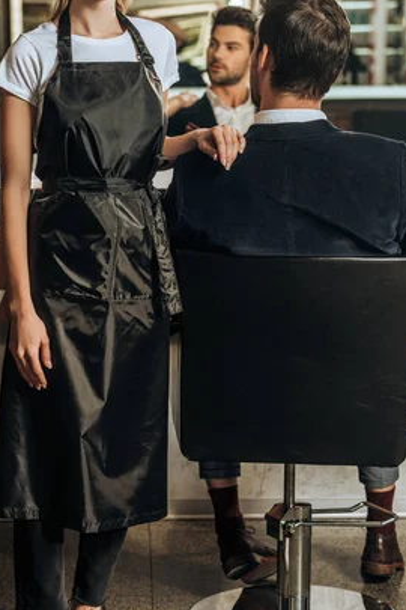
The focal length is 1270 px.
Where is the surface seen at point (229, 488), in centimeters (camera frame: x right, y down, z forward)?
(7, 47, 329)

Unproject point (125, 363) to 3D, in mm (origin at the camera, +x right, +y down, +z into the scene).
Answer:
(-159, 120, 2609)

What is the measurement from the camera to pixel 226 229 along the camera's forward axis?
105 inches

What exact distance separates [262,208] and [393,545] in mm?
1209

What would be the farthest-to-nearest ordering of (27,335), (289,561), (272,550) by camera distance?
1. (272,550)
2. (289,561)
3. (27,335)

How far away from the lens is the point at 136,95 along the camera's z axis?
253 centimetres

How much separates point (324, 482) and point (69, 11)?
6.37 ft

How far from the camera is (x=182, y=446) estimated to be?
2679 mm

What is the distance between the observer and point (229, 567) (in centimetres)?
333

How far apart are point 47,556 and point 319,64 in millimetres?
1193

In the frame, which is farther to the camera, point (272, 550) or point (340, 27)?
point (272, 550)

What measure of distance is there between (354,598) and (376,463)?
0.67 m

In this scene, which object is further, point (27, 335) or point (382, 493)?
point (382, 493)

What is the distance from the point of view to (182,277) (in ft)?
8.56

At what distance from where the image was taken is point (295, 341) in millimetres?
2625

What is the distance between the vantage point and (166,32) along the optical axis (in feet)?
8.81

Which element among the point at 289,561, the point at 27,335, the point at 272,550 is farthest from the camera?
the point at 272,550

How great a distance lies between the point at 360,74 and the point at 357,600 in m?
1.85

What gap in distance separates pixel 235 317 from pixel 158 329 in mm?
162

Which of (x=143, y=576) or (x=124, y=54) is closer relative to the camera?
(x=124, y=54)

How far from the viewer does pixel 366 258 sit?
8.37 ft

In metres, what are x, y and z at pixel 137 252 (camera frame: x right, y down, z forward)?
(-0.13, -0.11, 2.57)

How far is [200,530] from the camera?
12.6 ft
